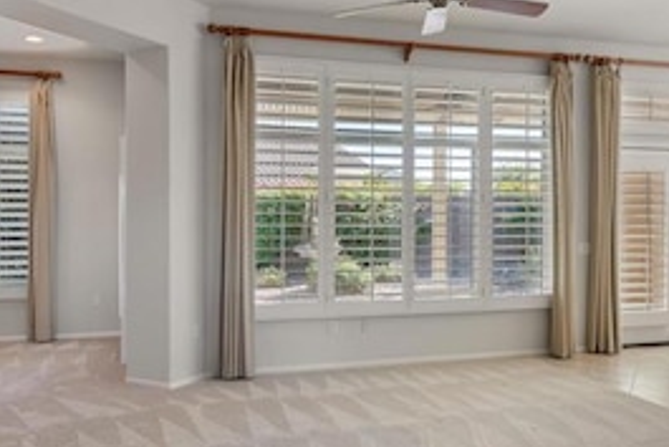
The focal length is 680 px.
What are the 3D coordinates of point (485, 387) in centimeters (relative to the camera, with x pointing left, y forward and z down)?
(-118, 530, 129)

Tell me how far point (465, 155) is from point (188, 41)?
8.73 ft

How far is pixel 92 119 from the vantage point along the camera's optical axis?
736 centimetres

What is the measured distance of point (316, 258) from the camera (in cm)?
580

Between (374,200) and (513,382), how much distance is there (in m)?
1.90

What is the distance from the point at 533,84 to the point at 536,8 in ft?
8.00

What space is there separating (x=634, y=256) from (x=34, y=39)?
6320 millimetres

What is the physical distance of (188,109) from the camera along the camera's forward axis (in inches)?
215

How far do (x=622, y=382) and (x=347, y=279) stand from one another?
2.40 meters

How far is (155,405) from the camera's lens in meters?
4.73

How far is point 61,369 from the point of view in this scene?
19.0ft

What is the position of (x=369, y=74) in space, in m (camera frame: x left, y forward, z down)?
(-0.30, 6.00, -1.31)

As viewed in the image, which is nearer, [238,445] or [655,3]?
[238,445]

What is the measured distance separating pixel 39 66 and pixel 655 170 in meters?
6.56

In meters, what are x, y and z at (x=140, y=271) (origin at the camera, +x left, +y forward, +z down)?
(1.57, 5.39, 0.39)

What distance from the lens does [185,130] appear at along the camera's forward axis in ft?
17.8

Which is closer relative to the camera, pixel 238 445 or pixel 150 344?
pixel 238 445

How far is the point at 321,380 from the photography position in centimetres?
549

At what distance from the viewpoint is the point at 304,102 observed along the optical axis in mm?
5822

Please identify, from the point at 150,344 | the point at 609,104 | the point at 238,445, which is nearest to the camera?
the point at 238,445

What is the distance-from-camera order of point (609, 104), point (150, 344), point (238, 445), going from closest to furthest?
1. point (238, 445)
2. point (150, 344)
3. point (609, 104)

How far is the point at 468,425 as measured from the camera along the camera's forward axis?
4343 millimetres

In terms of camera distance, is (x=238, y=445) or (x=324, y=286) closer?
(x=238, y=445)
